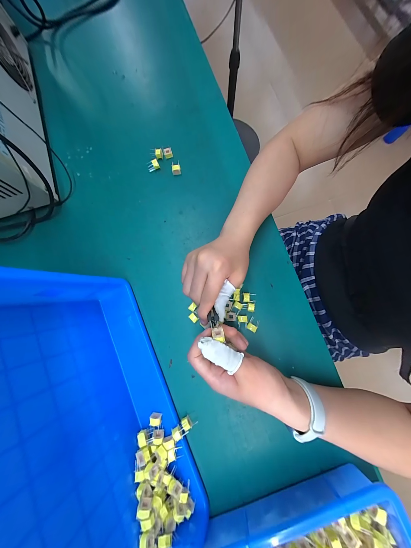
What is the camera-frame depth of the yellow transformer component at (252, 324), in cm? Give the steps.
Opposite edges: (254, 317), (247, 329)
Physical size across the view ≈ 2.3 cm
Apparent size = sqrt((254 - 247)^2 + (329 - 317)^2) = 14 px
Focal length ≈ 190 px
Distance from the camera = focal length * physical size / apparent size = 190 * 2.3 / 14 = 31.2 cm
